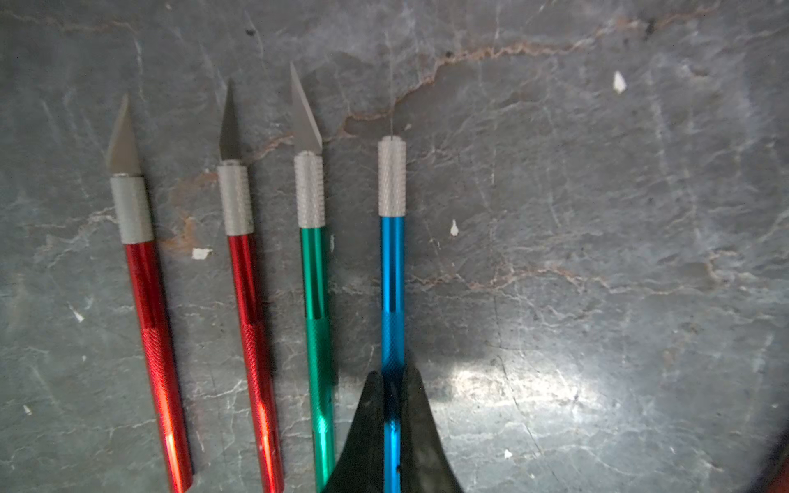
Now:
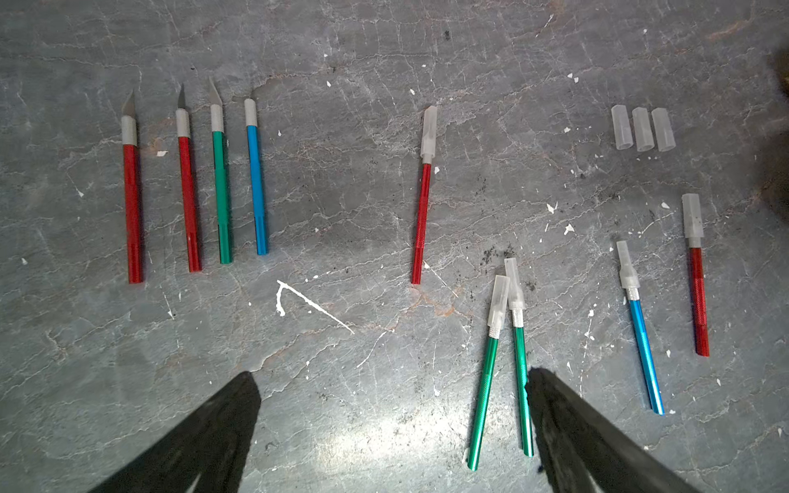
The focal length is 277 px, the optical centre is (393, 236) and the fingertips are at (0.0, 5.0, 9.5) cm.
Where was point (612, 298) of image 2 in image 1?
out of view
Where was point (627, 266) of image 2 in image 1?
out of view
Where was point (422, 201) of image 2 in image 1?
out of view
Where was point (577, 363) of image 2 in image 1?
out of view
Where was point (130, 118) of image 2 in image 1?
[129, 179]
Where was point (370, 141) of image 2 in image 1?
[699, 272]
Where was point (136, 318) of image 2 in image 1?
out of view
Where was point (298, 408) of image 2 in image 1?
out of view
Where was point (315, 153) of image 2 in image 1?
[537, 289]
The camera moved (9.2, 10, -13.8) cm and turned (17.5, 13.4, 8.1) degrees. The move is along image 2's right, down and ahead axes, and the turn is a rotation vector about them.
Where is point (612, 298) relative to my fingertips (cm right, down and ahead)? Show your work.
Same point in image 1: out of view, so can't triangulate
Estimated depth ≈ 25.3 cm
Right of the camera ≈ 20.0 cm
Down from the camera ≈ 5.4 cm
From the fingertips = (right, down, depth) - fingertips = (20.0, 5.4, 25.3) - (0.0, 5.0, 9.5) = (20.0, 0.4, 15.8) cm
Between the fingers? no
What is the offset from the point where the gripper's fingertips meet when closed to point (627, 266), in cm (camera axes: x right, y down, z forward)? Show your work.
Same point in image 1: out of view, so can't triangulate
Estimated depth ≈ 24.9 cm
Right of the camera = (x - centre x) × depth / focal length = (627 - 393) × 24.9 / 277 = 21.0 cm
Down from the camera = (y - centre y) × depth / focal length = (266 - 236) × 24.9 / 277 = 2.7 cm
From the fingertips = (right, down, depth) - fingertips = (21.0, 2.7, 24.9) - (0.0, 5.0, 9.5) = (21.0, -2.3, 15.4) cm
Between the fingers? no
